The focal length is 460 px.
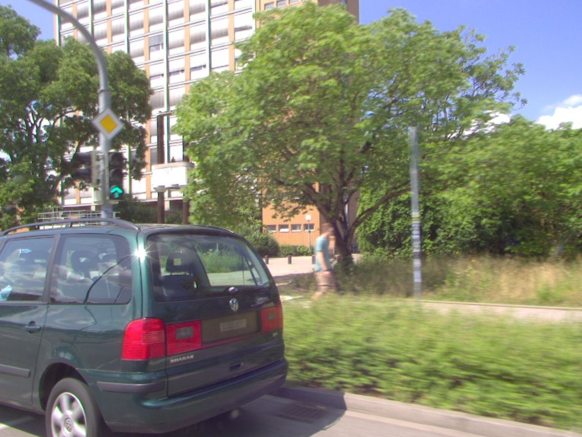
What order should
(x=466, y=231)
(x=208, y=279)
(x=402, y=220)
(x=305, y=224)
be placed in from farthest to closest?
(x=305, y=224)
(x=402, y=220)
(x=466, y=231)
(x=208, y=279)

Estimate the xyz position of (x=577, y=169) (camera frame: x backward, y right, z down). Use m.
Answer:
(-15.58, 9.75, -1.60)

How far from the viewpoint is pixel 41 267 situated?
14.0ft

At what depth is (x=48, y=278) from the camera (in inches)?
172

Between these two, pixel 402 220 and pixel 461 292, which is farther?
pixel 402 220

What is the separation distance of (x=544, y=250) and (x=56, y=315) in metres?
15.9

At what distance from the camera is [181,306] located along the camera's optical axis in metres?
2.81

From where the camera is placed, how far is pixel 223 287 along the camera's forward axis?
4550 millimetres

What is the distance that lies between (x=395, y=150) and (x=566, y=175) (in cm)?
575

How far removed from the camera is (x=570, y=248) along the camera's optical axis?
15510mm

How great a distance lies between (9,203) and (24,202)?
1.12m

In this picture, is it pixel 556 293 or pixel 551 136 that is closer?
pixel 556 293

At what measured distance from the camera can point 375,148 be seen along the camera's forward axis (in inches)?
709

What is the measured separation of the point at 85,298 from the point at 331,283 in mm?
6237

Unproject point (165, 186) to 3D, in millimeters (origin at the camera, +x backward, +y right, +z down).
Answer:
(-34822, -9351, -2233)

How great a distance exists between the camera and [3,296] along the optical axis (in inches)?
148

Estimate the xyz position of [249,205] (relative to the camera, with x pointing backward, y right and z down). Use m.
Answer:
(-18.73, -1.66, -0.50)

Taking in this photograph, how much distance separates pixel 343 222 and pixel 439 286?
5515 mm

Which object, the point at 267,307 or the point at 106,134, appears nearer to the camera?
the point at 267,307

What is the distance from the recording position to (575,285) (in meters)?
9.66

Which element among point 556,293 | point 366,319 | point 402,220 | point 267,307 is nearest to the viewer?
point 267,307

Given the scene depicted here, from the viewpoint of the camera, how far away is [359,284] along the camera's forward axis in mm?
13184

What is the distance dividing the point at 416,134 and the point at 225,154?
5337 mm
